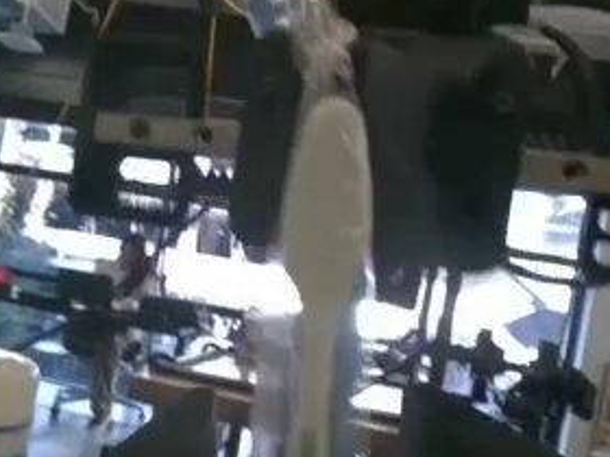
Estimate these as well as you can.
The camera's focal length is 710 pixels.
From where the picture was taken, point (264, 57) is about nineteen centimetres away.
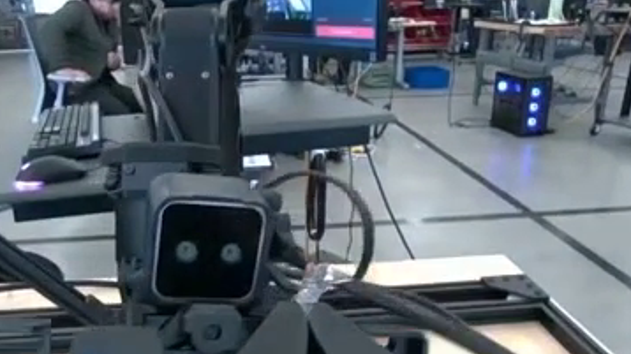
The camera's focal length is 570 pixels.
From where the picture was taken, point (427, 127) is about five hundred nineteen centimetres away.
